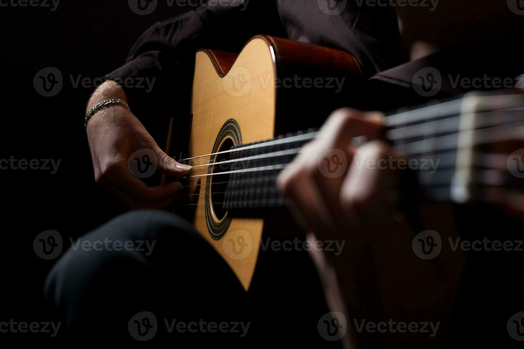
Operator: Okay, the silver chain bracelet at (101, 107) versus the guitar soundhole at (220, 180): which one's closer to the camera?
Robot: The guitar soundhole is closer to the camera.
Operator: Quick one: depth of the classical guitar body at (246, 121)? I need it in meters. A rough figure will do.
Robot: 0.58 meters from the camera.
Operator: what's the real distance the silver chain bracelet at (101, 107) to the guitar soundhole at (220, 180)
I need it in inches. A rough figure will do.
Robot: About 10 inches apart.
